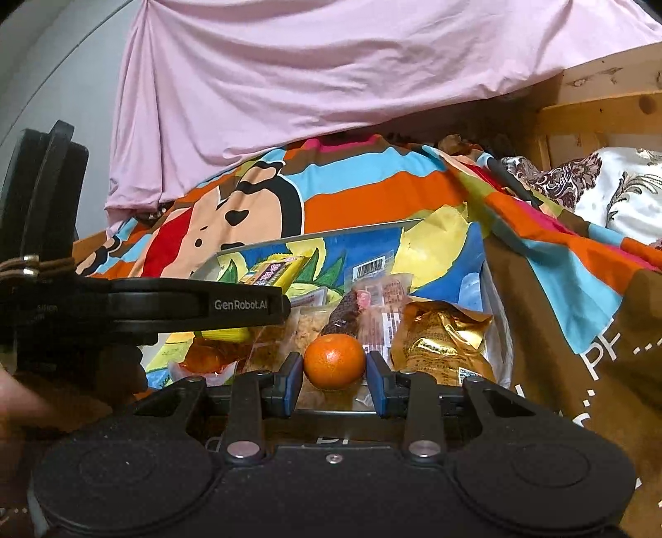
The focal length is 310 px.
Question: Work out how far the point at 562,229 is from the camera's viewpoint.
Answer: 21.8 centimetres.

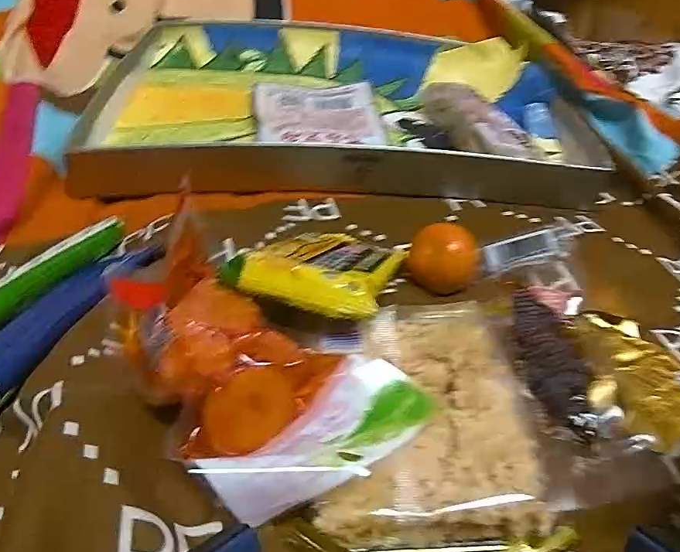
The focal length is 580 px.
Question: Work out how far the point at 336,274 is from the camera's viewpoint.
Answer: 20.4 centimetres.

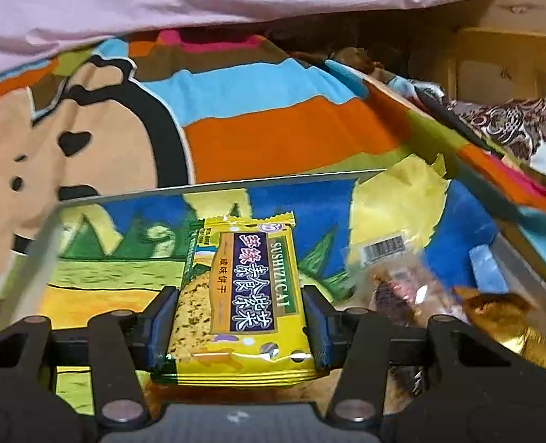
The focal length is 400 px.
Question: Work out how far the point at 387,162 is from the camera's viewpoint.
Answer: 39.0 centimetres.

